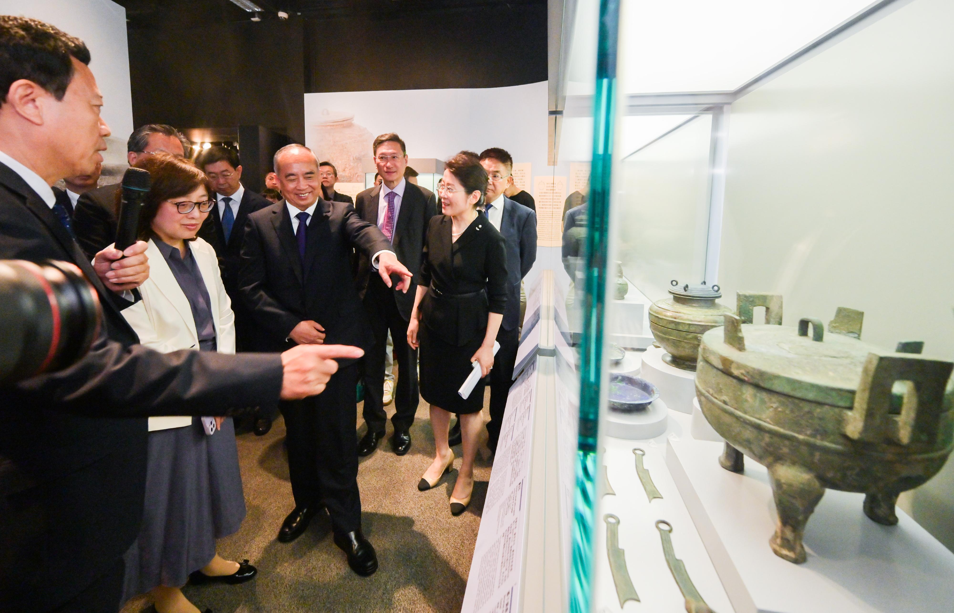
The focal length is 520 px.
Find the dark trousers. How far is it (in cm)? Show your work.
Location: (325, 450)
Edge pixels: (331, 378), (337, 532)
Size in the image = √((337 - 331)² + (532 - 378)²) = 154 px
Real size ≈ 63.0 cm
Distance = focal length × real size / size in the image = 520 × 63.0 / 154 = 212.7 cm
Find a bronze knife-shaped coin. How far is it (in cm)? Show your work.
Location: (618, 562)
Edge pixels: (607, 513), (627, 600)
Size in the image = √((627 - 607)² + (600 - 513)²) = 89 px
Real size ≈ 15.1 cm
Distance = focal length × real size / size in the image = 520 × 15.1 / 89 = 88.2 cm
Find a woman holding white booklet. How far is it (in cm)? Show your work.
Location: (459, 315)
Edge pixels: (450, 509), (465, 151)
Size in the image = √((465 - 450)² + (509 - 151)²) = 358 px
Real size ≈ 158.7 cm
Distance = focal length × real size / size in the image = 520 × 158.7 / 358 = 230.5 cm
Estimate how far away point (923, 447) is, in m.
0.70
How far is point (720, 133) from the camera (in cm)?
149.4
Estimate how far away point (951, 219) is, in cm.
78.0
